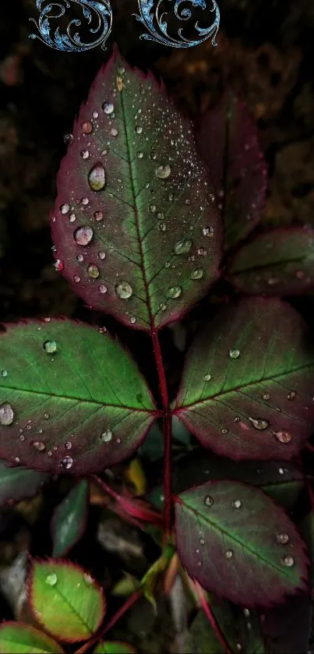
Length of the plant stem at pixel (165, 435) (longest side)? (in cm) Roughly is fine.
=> roughly 4 cm
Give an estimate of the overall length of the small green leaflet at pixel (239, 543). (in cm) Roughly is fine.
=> roughly 3 cm
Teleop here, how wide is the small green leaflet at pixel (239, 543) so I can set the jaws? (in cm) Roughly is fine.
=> roughly 2 cm
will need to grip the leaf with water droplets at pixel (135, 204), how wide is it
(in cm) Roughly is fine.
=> roughly 3 cm
